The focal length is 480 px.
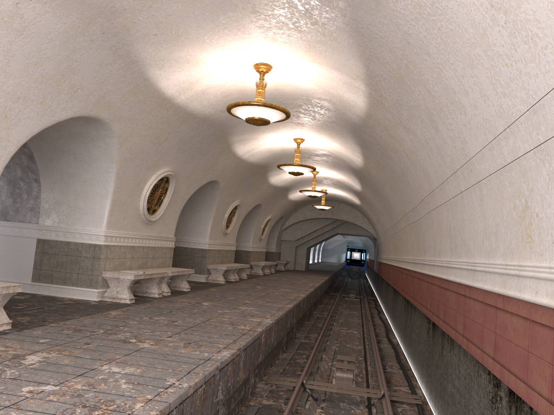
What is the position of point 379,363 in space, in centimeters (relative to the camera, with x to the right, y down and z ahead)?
(192, 294, 900)

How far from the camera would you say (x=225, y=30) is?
6.37 meters

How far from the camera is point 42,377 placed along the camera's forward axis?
3.80 metres

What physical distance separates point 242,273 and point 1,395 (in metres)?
13.9

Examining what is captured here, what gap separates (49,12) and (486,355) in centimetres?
545

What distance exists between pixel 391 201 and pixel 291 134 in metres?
3.16

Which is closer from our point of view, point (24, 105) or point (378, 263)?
point (24, 105)

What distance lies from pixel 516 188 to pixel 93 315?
5738 mm

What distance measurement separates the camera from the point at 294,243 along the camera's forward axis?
28.2 m

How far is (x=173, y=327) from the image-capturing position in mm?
6474

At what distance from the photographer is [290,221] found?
26.7 metres

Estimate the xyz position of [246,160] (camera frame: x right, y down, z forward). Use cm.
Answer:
(-84, -130, 1321)

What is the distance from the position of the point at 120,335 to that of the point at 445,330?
4054mm

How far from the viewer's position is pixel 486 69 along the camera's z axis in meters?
3.46

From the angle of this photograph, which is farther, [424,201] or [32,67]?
[424,201]

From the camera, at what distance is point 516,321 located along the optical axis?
11.7 feet

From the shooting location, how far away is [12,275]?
8.63m

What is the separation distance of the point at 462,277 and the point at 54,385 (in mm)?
4194

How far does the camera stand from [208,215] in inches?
563

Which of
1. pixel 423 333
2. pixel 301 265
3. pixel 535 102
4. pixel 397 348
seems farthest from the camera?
pixel 301 265

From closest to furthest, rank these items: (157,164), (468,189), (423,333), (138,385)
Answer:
(138,385) → (468,189) → (423,333) → (157,164)

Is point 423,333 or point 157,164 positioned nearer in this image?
point 423,333

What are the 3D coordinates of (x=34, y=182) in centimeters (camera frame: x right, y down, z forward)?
(-436, -44, 865)
